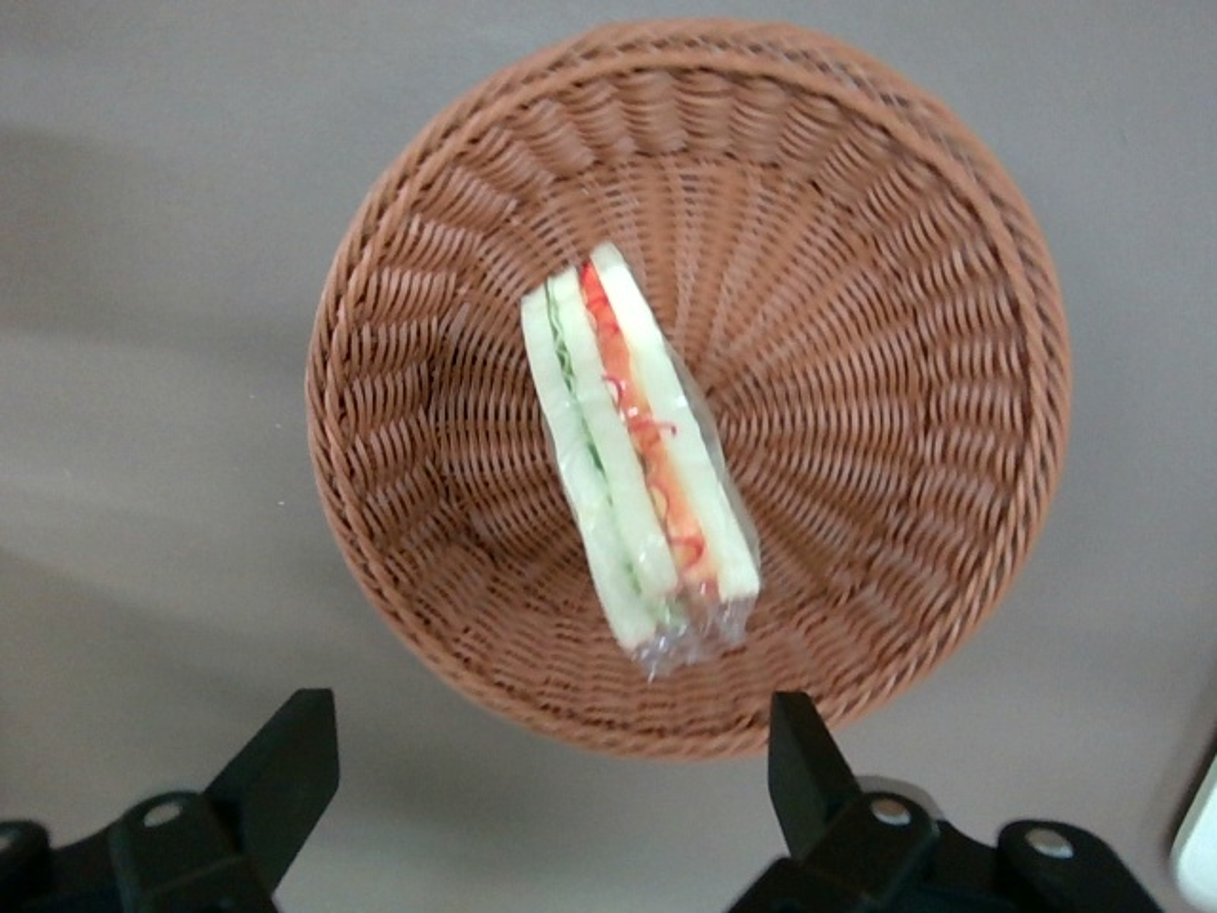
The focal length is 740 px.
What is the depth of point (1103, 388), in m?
0.329
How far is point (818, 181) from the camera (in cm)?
29.5
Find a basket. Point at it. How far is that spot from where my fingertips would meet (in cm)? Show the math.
Where the fingertips would meet: pixel (559, 702), depth ~ 16.3 cm
Basket: pixel (843, 267), depth ~ 30.3 cm
Ahead = object depth - fingertip depth = 30.3 - 16.3 = 14.0 cm
Right of the fingertips ~ 10.7 cm
Down from the fingertips ~ -13.5 cm
Total distance = sqrt(ahead**2 + right**2 + down**2) = sqrt(14.0**2 + 10.7**2 + (-13.5)**2) = 22.2 cm
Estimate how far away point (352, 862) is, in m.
0.419
